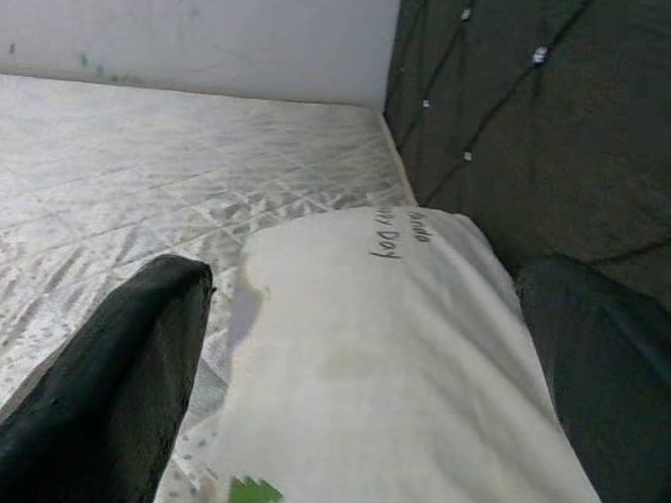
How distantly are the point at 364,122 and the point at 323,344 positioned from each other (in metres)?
0.903

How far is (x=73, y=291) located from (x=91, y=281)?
27mm

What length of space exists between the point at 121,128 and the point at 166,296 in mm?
1105

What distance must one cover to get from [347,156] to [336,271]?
614 mm

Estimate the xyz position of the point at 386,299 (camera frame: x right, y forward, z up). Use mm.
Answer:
(46, 428, -44)

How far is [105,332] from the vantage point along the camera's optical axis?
6.6 cm

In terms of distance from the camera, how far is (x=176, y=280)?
0.082 metres

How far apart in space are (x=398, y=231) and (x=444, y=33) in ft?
1.520

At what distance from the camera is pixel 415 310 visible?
41.6 centimetres

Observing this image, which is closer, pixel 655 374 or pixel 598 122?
pixel 655 374

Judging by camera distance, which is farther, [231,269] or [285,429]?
[231,269]

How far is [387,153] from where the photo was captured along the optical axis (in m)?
1.076

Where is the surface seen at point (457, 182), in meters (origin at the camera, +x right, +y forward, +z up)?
(0.182, 0.707, 0.103)

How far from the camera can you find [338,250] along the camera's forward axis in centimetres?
50.6

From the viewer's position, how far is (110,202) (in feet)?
2.652

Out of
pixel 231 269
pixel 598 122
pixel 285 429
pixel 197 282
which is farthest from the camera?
pixel 231 269

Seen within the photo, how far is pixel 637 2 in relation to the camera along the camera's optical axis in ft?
1.201

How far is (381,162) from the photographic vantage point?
1.036 metres

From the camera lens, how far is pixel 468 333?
400 millimetres

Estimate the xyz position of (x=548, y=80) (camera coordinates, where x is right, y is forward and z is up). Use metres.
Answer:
(0.216, 0.479, 0.173)

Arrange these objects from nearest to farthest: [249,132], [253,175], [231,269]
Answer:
[231,269] < [253,175] < [249,132]

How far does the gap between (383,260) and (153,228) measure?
1.459 feet

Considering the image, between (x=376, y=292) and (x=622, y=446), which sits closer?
(x=622, y=446)
